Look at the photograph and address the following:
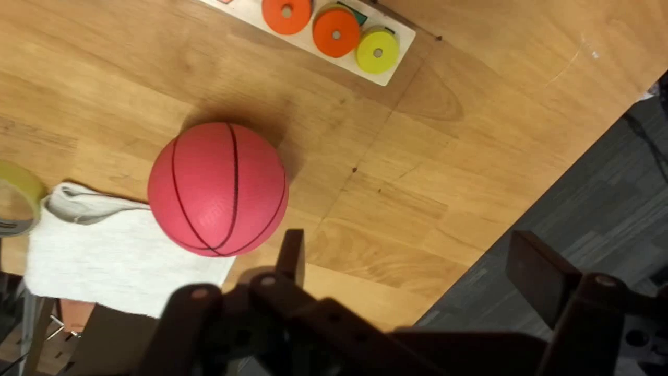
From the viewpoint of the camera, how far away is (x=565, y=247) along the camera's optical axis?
2.040 meters

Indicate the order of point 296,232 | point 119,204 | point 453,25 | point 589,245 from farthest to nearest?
point 589,245, point 119,204, point 453,25, point 296,232

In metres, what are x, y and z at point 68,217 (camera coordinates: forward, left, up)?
(0.415, 0.289, -0.030)

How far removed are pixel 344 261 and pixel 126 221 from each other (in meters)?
0.264

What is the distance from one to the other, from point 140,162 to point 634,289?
2881 mm

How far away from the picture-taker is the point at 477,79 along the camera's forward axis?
367 mm

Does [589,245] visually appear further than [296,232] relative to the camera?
Yes

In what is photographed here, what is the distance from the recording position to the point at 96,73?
33.3 cm

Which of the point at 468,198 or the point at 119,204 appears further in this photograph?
the point at 468,198

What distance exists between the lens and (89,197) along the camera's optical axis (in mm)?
403

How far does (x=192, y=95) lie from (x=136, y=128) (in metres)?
0.067

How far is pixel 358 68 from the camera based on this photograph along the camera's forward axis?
13.26 inches

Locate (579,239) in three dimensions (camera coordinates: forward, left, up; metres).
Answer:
(2.008, -1.279, -0.259)

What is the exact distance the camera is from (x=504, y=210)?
477mm

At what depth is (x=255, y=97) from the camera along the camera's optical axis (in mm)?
358

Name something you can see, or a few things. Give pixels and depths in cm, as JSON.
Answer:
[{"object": "basketball", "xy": [218, 189], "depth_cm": 29.6}]

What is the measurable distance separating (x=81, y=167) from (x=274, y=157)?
212 mm

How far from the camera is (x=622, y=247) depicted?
208.7 centimetres
